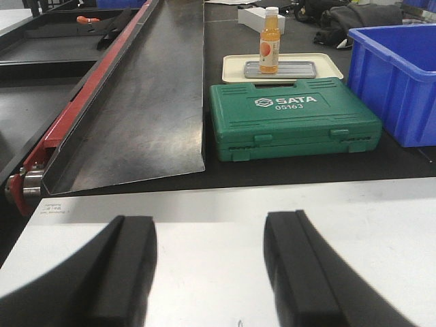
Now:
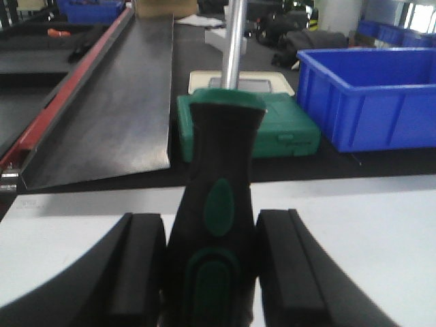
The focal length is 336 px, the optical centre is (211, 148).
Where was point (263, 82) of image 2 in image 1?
[306, 65]
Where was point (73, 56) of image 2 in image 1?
[102, 43]
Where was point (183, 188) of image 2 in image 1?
[219, 191]
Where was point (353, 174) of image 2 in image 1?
[421, 174]
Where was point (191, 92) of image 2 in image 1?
[225, 79]
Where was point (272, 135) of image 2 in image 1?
[324, 129]
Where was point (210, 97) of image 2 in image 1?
moved
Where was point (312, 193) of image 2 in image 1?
[372, 199]
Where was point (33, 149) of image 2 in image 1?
[57, 149]
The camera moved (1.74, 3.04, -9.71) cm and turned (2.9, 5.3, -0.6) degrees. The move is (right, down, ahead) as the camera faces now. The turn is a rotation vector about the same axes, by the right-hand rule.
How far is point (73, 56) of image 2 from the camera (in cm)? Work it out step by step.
In image 1: (102, 43)
Lens distortion: small
Corrected for the turn = (102, 43) rotated by (-2.9, -5.3, 0.6) degrees = (69, 57)
Parallax in x = 69 - 73 = -4 px, too small to triangulate
Depth ≈ 192.8 cm
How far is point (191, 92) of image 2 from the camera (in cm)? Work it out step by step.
In image 1: (225, 79)
Lens distortion: small
Corrected for the turn = (225, 79) rotated by (-2.9, -5.3, 0.6) degrees = (195, 97)
Parallax in y = 97 - 92 = 5 px, too small to triangulate
Depth ≈ 118.2 cm
